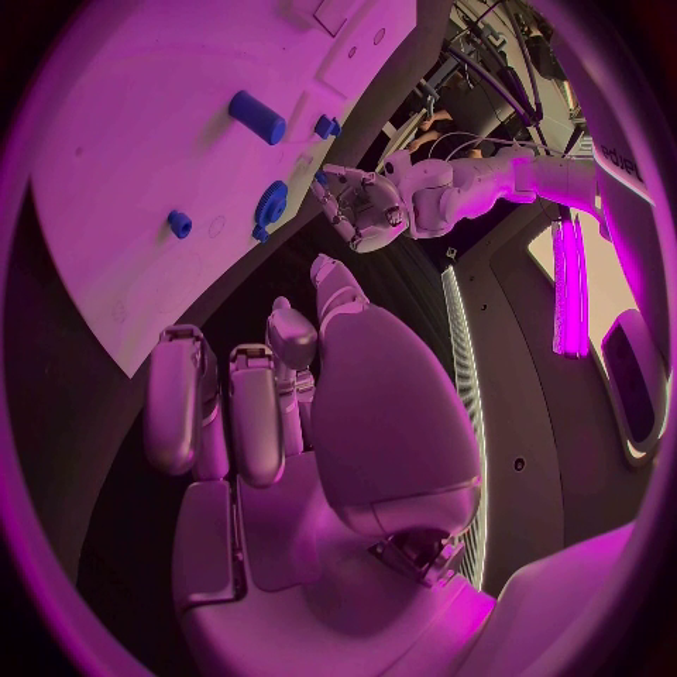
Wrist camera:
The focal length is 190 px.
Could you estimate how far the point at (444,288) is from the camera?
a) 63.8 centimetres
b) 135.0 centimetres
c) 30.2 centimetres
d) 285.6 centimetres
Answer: d)
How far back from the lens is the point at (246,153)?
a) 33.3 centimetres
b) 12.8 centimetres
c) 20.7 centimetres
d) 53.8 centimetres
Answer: b)
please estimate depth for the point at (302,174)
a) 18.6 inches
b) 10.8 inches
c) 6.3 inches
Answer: b)
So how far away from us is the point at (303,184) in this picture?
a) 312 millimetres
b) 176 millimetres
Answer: a)
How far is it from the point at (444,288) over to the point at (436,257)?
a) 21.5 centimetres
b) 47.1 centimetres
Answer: b)
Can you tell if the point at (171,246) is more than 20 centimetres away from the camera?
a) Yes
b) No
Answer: b)
